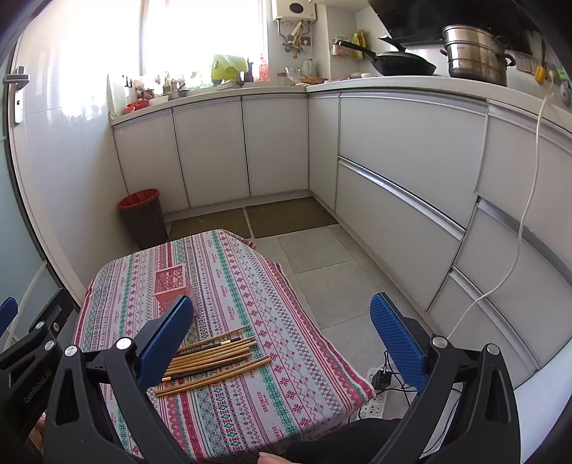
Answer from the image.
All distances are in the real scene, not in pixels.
The segment joining the point at (245, 139) and the point at (274, 268) has a length of 914 mm.
Between the point at (441, 314) and the point at (247, 223), the one that lies farther from the camera is the point at (247, 223).
The distance separating the point at (243, 217) and the point at (386, 61) is roughly 1186 mm.
From the camera, the point at (245, 139) is more distant than the point at (386, 61) by 554 mm.
As the crow flies, the point at (408, 351) to the point at (247, 223) is 1262 mm.
From the lens, the point at (408, 351) is about 70 mm away.
Between the point at (274, 268) and the point at (243, 217), the lens is nearest to the point at (274, 268).
